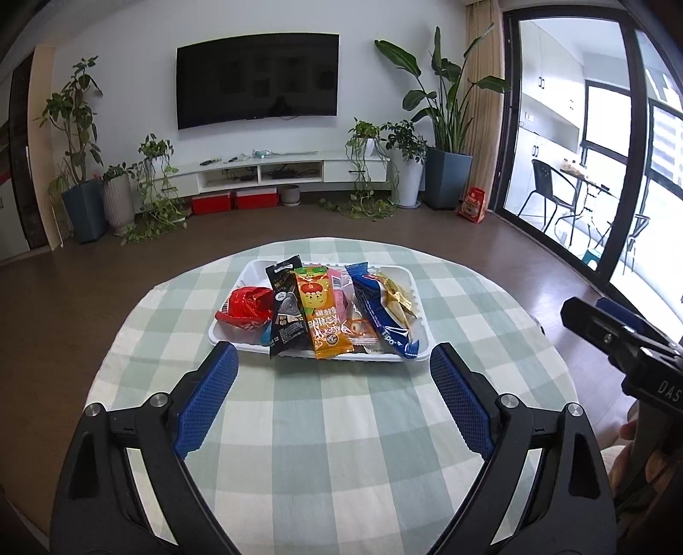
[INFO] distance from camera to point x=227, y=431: 0.22 metres.
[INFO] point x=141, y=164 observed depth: 1.55 metres.
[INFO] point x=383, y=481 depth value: 0.18 metres.
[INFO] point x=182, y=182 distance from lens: 1.67 metres.
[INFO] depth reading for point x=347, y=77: 1.74 metres.
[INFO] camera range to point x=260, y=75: 1.57 metres.
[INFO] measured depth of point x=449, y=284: 0.45 metres.
